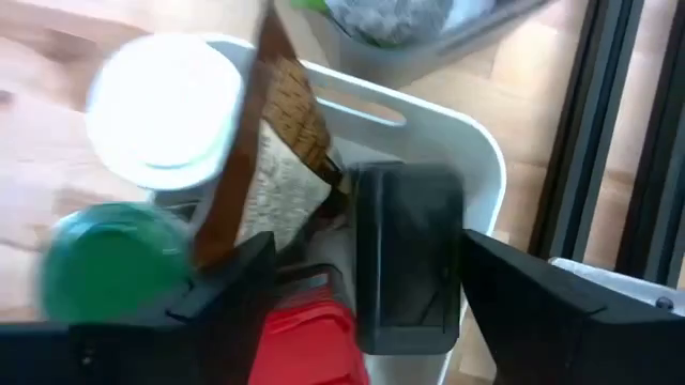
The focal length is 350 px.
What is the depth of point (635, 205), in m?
0.203
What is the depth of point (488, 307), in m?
0.091
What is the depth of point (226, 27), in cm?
21.0
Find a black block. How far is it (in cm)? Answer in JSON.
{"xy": [407, 257], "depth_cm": 10.5}
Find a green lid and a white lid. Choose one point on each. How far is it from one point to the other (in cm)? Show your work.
Green lid: at (108, 268), depth ≈ 9.3 cm
White lid: at (162, 107), depth ≈ 9.6 cm
Offset in the image plane ≈ 4.6 cm
Depth offset = 9.6 − 9.3 = 0.3 cm
Distance = √(offset in the image plane² + depth offset²) = √(4.6² + 0.3²) = 4.6 cm
